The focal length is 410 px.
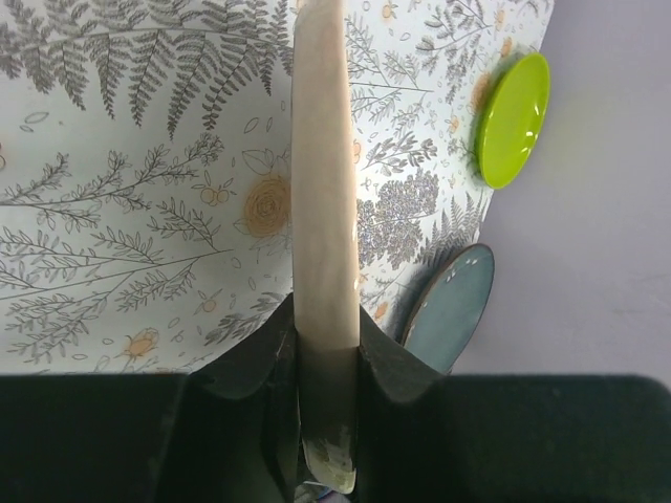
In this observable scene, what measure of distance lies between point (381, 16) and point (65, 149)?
0.727 ft

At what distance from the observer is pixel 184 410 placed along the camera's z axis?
33mm

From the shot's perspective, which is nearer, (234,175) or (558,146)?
(234,175)

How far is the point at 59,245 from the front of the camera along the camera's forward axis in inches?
7.74

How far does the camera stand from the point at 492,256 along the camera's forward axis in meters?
0.545

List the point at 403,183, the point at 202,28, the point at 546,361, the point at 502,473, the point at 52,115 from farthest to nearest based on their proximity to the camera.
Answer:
the point at 546,361 > the point at 403,183 > the point at 202,28 > the point at 52,115 > the point at 502,473

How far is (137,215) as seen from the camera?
21.8 centimetres

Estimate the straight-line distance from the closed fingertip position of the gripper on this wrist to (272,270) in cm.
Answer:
16.1

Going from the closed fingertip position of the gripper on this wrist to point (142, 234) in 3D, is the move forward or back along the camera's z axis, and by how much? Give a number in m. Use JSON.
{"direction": "forward", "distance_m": 0.075}

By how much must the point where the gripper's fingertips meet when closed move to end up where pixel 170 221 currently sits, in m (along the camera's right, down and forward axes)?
(-0.088, -0.037, 0.084)

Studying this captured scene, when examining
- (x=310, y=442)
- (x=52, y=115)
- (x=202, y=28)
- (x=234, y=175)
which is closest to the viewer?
(x=310, y=442)

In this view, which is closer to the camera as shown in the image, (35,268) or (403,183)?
(35,268)

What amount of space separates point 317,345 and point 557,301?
54.0cm

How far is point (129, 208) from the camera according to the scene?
21.4 cm

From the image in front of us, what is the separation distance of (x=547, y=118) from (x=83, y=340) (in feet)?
1.818

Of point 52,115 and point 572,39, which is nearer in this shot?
point 52,115

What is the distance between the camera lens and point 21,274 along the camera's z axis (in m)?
0.190

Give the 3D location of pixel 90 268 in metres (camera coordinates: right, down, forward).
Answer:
(-0.122, 0.007, 0.211)

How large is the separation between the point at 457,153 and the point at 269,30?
26.7 centimetres

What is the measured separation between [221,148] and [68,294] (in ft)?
0.370

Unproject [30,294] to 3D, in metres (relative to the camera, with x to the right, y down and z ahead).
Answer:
(-0.143, 0.019, 0.196)

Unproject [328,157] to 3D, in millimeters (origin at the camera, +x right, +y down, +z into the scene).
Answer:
(0, -25, 105)

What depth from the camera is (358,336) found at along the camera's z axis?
0.102 m

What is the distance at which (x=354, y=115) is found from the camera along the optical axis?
30.5 centimetres

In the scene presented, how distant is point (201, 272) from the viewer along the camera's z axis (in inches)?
10.30

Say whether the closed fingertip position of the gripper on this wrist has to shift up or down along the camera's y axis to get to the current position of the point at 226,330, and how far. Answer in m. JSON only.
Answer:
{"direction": "down", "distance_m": 0.036}

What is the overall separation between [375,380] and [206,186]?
19.6 cm
